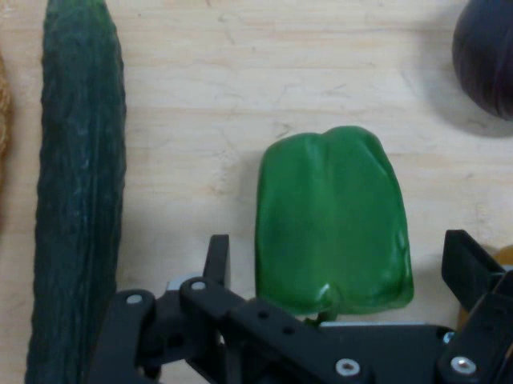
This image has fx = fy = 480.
Measuring horizontal pixel position from the image's left edge, is the pepper located at [332, 246] nearer to that edge than the cucumber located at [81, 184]?
no
After releasing the pepper located at [332, 246], which way in the camera image should the wrist move to get to the cucumber, left or right?
left
Taking the top-left corner as the origin, which would have the minimum y pixel coordinate, the pepper located at [332, 246] or the cucumber?
the cucumber
If objects were handed over in order from the top of the image to the bottom, which of the cucumber or the pepper located at [332, 246] would be handed over last?
the pepper
